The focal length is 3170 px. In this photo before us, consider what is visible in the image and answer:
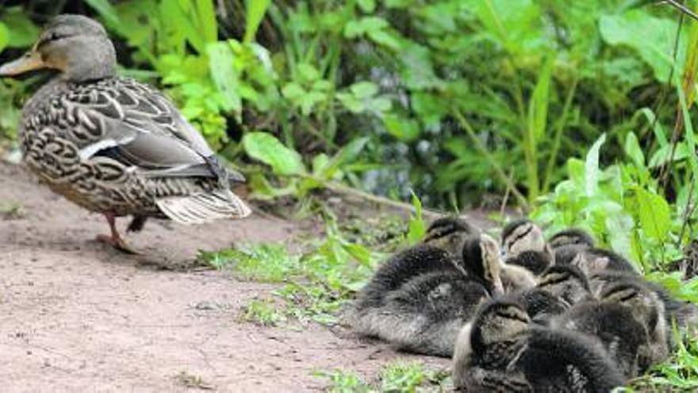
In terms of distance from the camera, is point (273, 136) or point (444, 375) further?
point (273, 136)

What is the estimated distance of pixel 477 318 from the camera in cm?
1105

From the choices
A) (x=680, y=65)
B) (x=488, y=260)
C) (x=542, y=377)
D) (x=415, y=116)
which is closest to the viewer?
(x=542, y=377)

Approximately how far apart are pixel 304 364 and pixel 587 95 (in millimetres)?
9351

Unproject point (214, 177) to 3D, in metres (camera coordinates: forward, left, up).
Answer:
(16.09, 0.68, 0.10)

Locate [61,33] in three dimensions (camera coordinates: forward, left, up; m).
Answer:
(17.69, 1.61, 0.91)

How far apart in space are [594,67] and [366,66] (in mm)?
2092

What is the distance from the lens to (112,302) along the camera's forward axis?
1373 cm

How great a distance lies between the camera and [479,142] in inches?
829

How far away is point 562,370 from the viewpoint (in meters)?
10.6

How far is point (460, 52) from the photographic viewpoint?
70.8 feet

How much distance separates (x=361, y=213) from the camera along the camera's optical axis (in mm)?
20125

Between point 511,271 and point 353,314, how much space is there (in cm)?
68

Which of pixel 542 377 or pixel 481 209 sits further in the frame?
pixel 481 209

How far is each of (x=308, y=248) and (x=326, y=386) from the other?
20.6ft

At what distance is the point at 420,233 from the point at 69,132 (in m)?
2.11

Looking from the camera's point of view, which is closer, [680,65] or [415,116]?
[680,65]

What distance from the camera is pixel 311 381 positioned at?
11.7m

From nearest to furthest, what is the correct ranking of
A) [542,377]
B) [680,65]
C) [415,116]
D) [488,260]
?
1. [542,377]
2. [488,260]
3. [680,65]
4. [415,116]

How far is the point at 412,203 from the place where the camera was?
20.4 m

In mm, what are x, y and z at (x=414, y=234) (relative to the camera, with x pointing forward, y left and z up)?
(15461, -319, -186)

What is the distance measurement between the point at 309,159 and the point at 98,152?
504 cm

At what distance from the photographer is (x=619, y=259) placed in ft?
45.3
